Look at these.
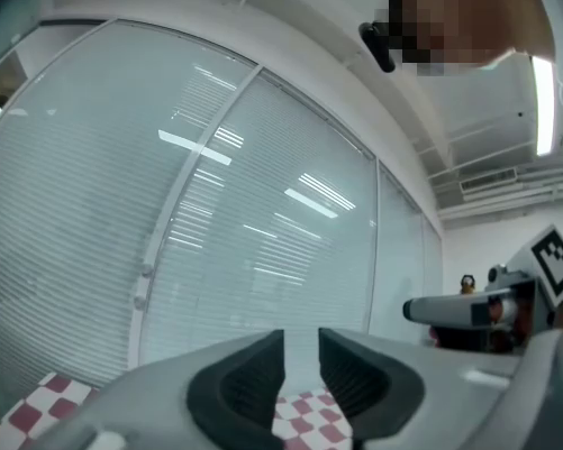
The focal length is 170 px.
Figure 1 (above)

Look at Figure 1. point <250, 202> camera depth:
71.8 centimetres.
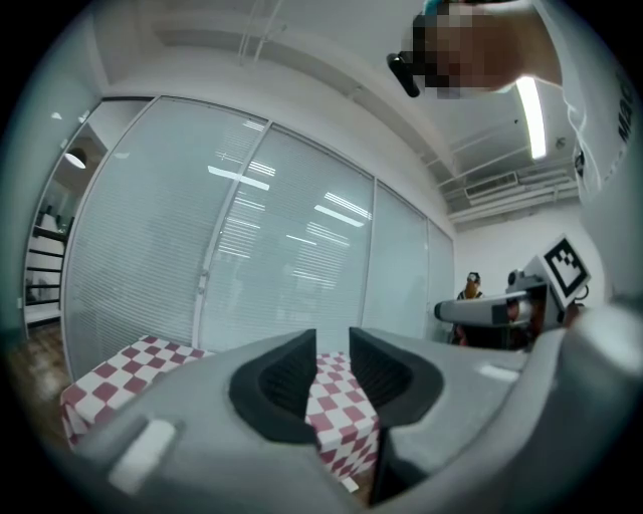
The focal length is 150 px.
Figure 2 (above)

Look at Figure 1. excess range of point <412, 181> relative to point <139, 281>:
146.1 centimetres.
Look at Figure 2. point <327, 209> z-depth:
124.2 centimetres.
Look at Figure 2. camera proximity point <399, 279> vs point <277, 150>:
Point <277, 150>.
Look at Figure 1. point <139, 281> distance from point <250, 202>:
50.0 centimetres.
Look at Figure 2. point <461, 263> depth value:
256.7 centimetres.
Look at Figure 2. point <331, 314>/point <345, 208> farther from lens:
Point <345, 208>.
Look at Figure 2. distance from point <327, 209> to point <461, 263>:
315.5 centimetres.
